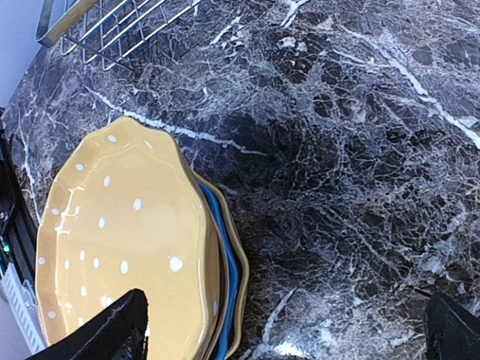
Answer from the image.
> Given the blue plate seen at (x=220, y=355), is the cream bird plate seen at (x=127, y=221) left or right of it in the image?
left
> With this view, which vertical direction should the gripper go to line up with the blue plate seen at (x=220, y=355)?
down
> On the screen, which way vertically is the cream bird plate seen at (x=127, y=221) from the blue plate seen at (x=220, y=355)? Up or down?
up
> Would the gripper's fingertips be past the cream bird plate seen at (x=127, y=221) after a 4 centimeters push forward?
No
